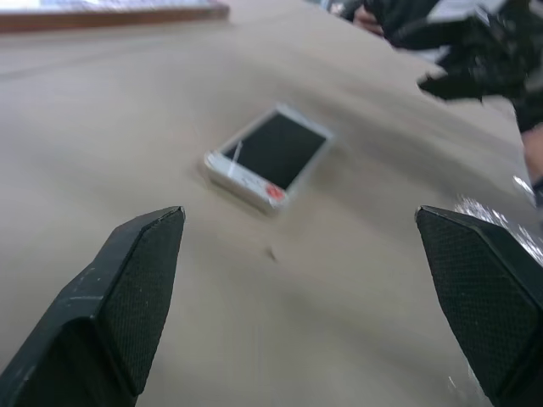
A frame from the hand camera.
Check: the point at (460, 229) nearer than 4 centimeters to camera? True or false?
false

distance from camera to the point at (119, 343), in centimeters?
6.0 centimeters.

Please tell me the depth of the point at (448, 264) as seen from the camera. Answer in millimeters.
It's about 83 millimeters away.

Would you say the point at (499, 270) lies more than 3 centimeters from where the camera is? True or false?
true

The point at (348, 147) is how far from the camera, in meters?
Around 0.283 meters.

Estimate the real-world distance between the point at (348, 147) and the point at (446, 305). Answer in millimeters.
That's roughly 213 millimeters.

